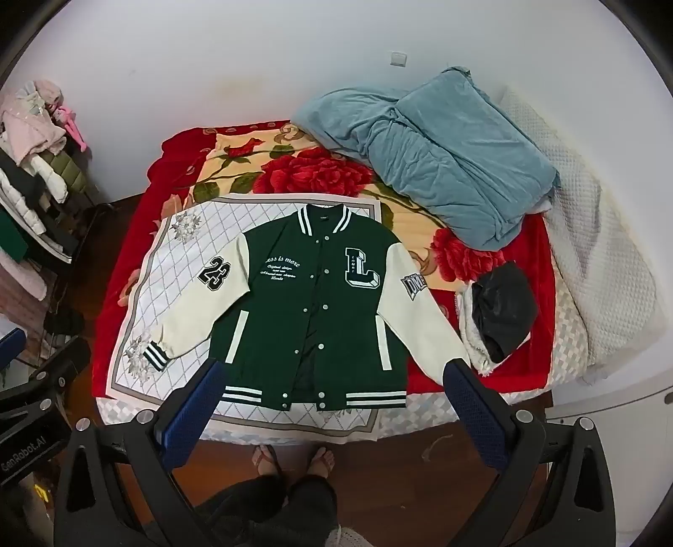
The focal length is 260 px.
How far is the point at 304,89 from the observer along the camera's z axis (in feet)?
3.33

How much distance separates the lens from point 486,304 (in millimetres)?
600

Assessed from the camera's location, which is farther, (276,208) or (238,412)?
(276,208)

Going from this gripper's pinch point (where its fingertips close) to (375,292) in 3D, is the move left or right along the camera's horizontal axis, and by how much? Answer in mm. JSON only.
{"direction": "right", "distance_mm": 128}

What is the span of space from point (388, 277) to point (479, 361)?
1.174 ft

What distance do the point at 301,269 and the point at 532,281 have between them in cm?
81.7

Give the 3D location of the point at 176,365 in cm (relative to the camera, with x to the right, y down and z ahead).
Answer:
(-42.7, 22.1, 59.5)

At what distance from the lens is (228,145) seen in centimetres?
106.7

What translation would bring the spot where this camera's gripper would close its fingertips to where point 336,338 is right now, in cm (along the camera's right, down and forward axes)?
(1.6, 9.7, 51.8)

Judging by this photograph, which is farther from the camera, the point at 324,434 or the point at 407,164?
the point at 407,164

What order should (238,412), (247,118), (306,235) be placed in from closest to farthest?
(238,412), (306,235), (247,118)

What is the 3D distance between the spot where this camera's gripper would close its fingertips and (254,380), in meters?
0.52

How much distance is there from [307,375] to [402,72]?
138.2cm

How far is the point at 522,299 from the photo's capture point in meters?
0.58

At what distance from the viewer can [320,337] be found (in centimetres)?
64.6

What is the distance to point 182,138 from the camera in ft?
3.56

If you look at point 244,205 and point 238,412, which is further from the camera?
point 244,205

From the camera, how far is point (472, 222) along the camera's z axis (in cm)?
76.6

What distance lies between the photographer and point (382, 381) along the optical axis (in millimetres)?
591

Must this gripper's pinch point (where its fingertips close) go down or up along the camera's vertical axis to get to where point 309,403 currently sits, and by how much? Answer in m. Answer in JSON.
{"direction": "down", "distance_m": 0.245}

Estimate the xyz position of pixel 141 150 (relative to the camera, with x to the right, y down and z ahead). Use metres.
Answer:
(-1.216, -0.873, 1.152)

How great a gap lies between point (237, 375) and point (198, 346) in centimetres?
15.4

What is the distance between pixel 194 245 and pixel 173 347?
1.212 feet

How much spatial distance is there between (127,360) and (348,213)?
2.880 ft

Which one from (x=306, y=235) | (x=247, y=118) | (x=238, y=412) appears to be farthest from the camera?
(x=247, y=118)

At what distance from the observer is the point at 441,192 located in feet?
2.58

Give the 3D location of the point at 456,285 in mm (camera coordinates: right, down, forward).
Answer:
(401, 1, 746)
